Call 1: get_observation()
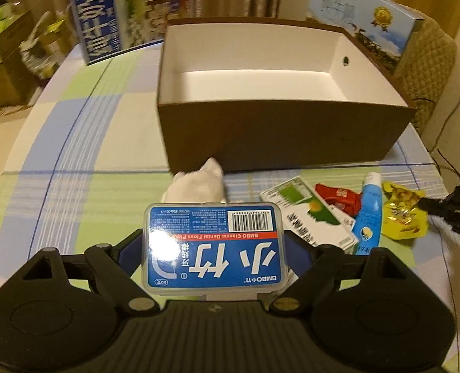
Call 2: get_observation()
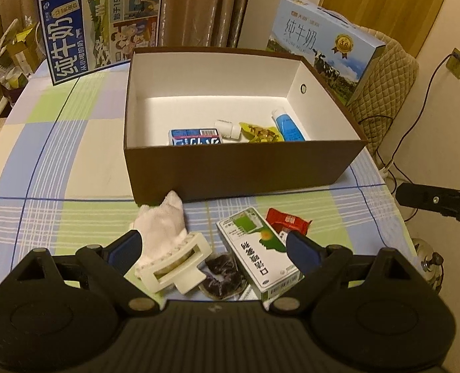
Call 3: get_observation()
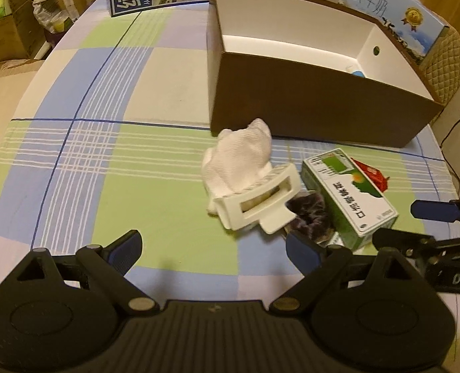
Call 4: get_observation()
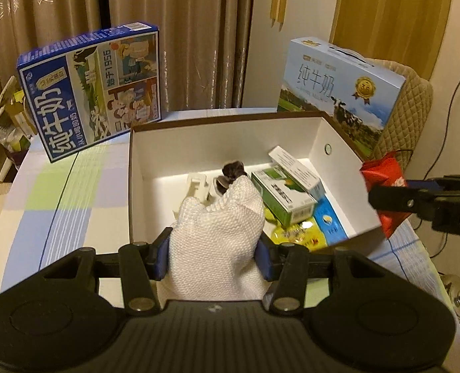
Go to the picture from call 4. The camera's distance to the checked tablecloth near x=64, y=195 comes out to 37.6cm.
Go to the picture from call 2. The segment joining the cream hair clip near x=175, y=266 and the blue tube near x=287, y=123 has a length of 33.7cm.
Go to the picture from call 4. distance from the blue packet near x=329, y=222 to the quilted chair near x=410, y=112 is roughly 62.2cm
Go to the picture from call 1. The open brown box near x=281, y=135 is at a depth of 27.5cm.
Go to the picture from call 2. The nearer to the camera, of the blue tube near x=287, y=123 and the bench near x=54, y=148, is the bench.
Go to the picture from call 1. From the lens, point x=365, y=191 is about 30.2cm away.
